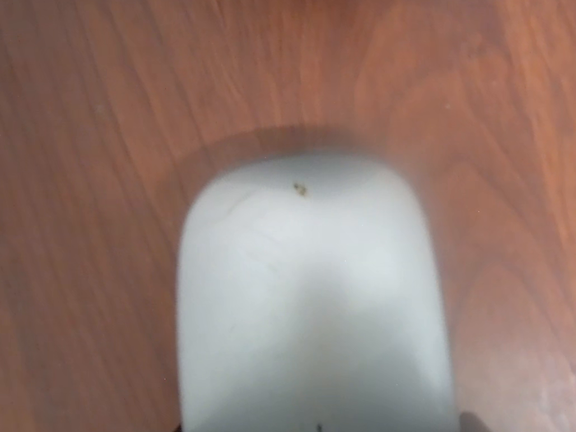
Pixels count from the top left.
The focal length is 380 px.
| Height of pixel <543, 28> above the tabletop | 0 inches. |
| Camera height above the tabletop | 4 inches. |
